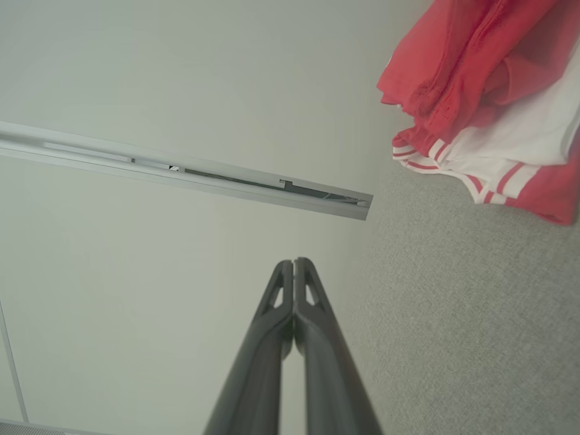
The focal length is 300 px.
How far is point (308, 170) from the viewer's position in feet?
2.419

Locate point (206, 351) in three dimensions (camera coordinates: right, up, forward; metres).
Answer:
(-0.247, -0.398, 0.854)

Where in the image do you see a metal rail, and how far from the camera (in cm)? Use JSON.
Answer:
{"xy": [147, 168], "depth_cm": 73.8}

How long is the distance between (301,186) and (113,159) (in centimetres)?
46.1

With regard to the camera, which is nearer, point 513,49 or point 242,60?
point 513,49

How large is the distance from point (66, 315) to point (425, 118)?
992mm

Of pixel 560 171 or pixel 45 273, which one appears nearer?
pixel 560 171

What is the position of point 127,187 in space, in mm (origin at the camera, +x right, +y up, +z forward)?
(-406, 74, 750)

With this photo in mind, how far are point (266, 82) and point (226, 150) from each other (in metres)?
0.177

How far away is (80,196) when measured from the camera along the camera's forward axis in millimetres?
745

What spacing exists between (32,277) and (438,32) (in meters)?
1.021

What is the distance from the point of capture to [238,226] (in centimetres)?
77.5

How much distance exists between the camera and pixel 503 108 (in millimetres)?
230

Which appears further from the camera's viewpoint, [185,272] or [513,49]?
[185,272]

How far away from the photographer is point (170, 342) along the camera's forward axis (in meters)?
0.843

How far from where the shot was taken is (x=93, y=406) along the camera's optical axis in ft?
2.874

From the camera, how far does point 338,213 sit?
76.6cm

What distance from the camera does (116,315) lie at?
817mm
